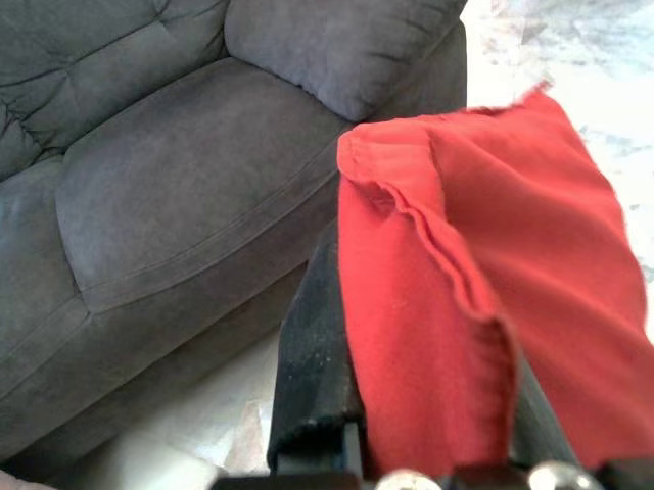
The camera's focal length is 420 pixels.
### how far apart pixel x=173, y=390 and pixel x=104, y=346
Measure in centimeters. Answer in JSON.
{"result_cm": 23.5}

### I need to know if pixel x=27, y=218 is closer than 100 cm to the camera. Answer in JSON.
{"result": true}

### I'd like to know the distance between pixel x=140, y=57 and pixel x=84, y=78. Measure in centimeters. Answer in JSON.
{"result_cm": 12.1}

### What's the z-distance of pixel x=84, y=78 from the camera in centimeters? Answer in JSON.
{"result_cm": 85.2}

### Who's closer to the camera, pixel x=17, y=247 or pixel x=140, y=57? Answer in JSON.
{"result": "pixel x=17, y=247"}

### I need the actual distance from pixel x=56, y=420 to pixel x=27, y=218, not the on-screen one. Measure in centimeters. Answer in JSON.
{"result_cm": 32.3}

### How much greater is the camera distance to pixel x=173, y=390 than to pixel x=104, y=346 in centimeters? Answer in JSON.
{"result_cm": 19.2}

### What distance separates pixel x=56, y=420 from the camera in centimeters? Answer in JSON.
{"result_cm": 63.0}

